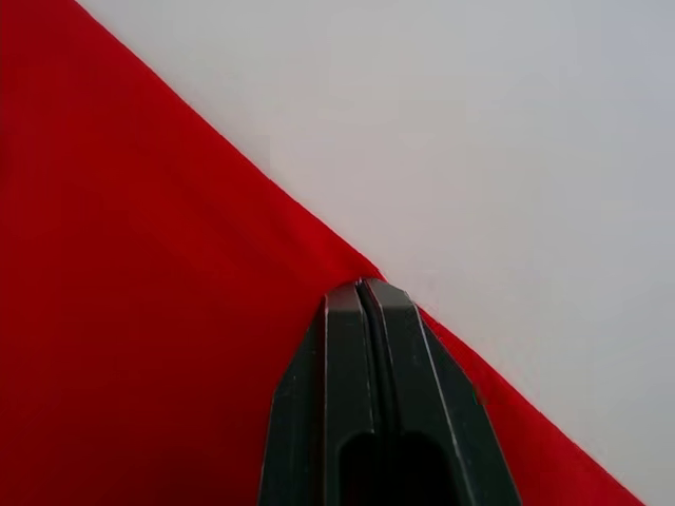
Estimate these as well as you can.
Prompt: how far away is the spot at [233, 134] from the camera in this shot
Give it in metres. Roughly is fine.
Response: Roughly 0.11 m from the viewpoint.

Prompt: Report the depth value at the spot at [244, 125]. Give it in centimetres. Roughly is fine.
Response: It's roughly 11 cm from the lens.

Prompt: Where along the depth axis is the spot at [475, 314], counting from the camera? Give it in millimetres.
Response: 107 mm, roughly.

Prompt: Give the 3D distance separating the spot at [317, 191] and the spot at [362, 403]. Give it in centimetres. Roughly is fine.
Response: They're about 6 cm apart.

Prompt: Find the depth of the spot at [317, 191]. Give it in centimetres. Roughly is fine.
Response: 11 cm or so.

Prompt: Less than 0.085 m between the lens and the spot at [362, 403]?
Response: yes

